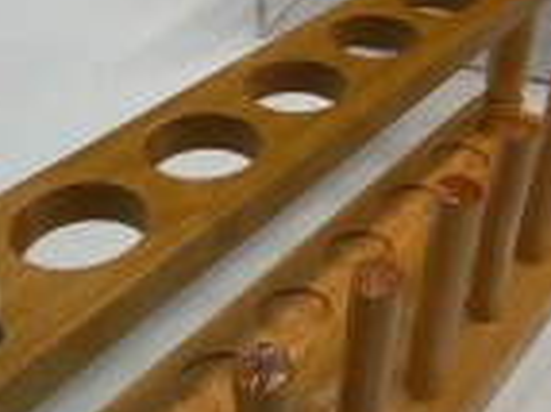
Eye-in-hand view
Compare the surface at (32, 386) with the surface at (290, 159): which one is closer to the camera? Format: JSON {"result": "surface at (32, 386)"}
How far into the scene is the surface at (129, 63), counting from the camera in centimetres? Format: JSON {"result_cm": 36.3}
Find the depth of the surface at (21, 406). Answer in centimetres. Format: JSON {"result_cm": 12.3}
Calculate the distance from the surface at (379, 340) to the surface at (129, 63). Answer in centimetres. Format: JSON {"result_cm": 24.2}
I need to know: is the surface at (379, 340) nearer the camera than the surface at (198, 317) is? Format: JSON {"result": true}
